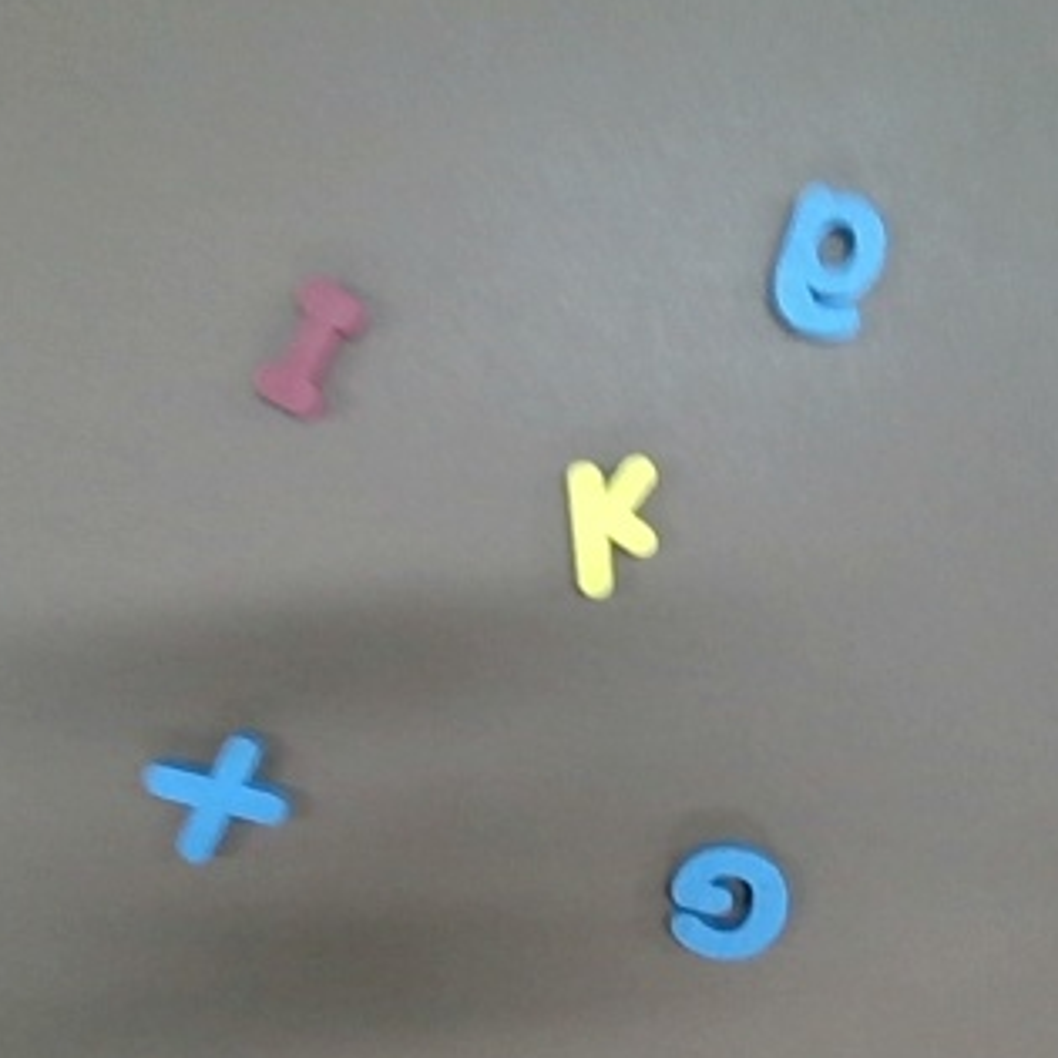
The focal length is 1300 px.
(1) So how far away from us is the blue letters in this picture in centimetres?
Solution: around 35.0cm
(2) The blue letters width in centimetres?
Solution: around 3.1cm
